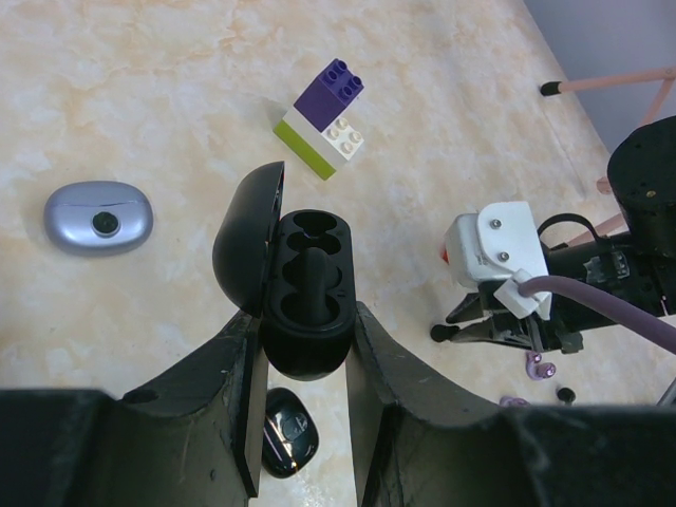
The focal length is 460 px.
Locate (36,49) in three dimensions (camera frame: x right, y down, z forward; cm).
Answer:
(-21.3, -14.4, 30.4)

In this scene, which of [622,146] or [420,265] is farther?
[420,265]

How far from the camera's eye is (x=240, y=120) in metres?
0.38

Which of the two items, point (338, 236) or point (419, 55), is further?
point (419, 55)

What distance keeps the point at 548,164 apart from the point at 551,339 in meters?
0.42

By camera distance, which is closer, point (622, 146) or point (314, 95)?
point (622, 146)

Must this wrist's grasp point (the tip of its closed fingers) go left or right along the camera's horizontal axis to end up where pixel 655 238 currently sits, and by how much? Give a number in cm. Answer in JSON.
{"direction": "right", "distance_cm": 17.6}

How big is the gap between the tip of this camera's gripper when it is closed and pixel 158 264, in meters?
0.19

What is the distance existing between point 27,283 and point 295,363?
0.750 feet

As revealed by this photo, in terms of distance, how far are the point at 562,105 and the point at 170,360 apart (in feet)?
2.26

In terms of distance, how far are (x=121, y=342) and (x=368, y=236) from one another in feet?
0.74

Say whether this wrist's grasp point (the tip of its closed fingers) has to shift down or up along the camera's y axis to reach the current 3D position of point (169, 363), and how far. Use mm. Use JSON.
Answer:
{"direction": "down", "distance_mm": 52}

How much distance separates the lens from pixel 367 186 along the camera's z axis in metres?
0.44

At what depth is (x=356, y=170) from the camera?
0.44 metres

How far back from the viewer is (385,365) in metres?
0.09

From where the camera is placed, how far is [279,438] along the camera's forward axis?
287mm

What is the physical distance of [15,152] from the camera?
0.905 feet

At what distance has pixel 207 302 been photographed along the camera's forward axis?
0.32 metres

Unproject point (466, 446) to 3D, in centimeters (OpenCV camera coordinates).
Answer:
(1.2, 1.8, 4.3)

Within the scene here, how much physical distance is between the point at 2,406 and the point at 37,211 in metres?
0.29

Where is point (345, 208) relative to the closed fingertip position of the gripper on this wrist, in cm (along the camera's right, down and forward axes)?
(1.7, -6.0, 26.4)

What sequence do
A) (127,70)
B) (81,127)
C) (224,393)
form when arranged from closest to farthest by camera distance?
(224,393), (81,127), (127,70)

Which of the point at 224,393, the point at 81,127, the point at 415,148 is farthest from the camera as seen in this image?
the point at 415,148

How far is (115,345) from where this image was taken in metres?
0.27

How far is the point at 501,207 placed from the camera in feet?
0.87

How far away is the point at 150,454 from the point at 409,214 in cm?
42.5

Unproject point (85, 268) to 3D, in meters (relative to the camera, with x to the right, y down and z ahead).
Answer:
(-0.161, 0.010, 0.278)
